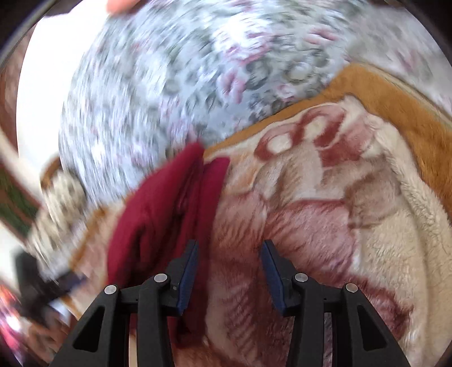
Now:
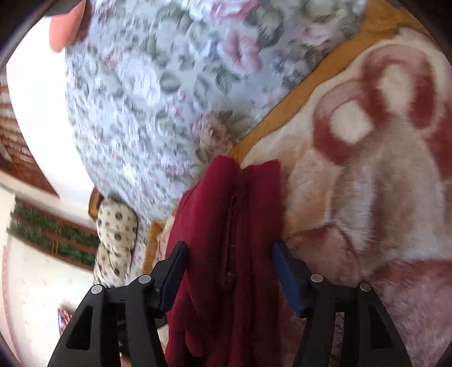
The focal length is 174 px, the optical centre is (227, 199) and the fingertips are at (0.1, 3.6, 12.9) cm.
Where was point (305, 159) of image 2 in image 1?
[246, 159]
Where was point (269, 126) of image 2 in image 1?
[229, 142]
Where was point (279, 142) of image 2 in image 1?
[232, 151]
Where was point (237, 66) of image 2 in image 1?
[225, 95]
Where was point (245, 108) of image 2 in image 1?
[217, 126]
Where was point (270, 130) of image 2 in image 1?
[229, 144]
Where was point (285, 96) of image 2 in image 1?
[248, 126]
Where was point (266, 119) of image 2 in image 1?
[229, 139]
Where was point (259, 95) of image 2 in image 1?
[230, 120]
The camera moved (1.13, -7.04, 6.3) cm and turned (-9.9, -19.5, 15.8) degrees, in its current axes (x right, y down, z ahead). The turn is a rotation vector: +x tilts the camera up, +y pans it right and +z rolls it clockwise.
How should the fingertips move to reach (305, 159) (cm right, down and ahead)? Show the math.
Same point in image 1: (246, 159)
Lens distortion: small
With the camera's turn undone = (246, 159) rotated by (9.9, 19.5, -15.8) degrees = (295, 107)
Disparity in y = 107 - 159 = -52 px
Pixels from centre = 107 - 199 = -92 px
Depth = (focal length * move down - pixels from centre * move ahead) / disparity = (174 * (-7.04) - (-92) * 6.3) / (-52) = (-1224.96 - (-579.6)) / (-52) = -645.36 / (-52) = 12.4 cm
Right of the camera ~ 6.1 cm
Down from the camera ~ -3.1 cm
Offset = (right, down, depth) - fingertips = (6.1, -3.1, 12.4) - (0.1, 3.6, 12.9) = (6.0, -6.7, -0.5) cm
Would the fingertips close on that exact spot? no
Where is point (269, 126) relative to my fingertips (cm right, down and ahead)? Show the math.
Same point in image 1: (229, 142)
Lens distortion: too large to triangulate
Estimated depth ~ 21.2 cm
Right of the camera ~ 5.6 cm
Down from the camera ~ -9.8 cm
Offset = (right, down, depth) - fingertips = (5.6, -9.8, 21.2) - (0.1, 3.6, 12.9) = (5.5, -13.4, 8.3) cm
Would the fingertips close on that exact spot? no
